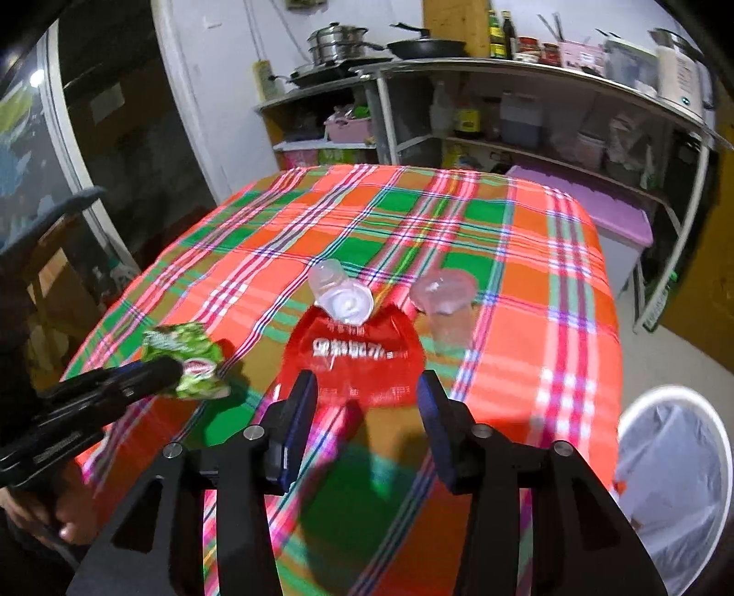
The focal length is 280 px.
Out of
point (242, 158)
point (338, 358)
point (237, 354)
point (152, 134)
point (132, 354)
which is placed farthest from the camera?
point (152, 134)

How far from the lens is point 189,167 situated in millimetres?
1799

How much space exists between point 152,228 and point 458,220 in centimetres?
249.9

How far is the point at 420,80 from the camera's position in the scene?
33.31 inches

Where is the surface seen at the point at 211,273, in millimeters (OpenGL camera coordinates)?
(-178, 40, -293)

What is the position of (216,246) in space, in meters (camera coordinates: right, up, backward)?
(-0.206, 0.085, -0.348)

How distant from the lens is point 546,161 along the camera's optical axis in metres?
0.772

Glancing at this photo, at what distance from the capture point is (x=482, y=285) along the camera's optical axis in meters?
0.208

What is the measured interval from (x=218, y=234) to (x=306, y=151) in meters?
1.029

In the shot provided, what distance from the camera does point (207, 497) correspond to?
12.6cm

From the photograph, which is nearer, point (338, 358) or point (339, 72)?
point (338, 358)

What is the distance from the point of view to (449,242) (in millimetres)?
255

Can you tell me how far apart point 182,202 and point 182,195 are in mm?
57

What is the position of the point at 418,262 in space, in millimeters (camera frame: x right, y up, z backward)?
(47, 41, -244)

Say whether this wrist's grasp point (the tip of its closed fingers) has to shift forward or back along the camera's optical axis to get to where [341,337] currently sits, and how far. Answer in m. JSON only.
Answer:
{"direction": "forward", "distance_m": 0.038}

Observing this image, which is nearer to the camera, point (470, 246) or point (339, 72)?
point (470, 246)

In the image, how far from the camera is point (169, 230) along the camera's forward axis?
1916 mm

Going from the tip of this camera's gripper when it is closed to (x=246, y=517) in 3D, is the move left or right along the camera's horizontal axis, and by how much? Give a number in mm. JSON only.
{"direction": "left", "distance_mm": 27}

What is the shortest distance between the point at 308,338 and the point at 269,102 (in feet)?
4.406

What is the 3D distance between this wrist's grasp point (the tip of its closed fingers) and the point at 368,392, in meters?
0.032

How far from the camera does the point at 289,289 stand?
0.804 ft

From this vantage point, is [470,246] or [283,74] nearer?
[470,246]

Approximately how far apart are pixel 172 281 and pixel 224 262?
8.5 centimetres

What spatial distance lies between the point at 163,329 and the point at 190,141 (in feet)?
4.637

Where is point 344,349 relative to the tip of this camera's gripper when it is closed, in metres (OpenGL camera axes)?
(-0.013, 0.012, -0.035)

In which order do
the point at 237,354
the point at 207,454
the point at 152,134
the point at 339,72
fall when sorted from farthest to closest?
the point at 152,134
the point at 339,72
the point at 237,354
the point at 207,454

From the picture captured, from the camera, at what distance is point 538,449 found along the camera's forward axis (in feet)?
0.219
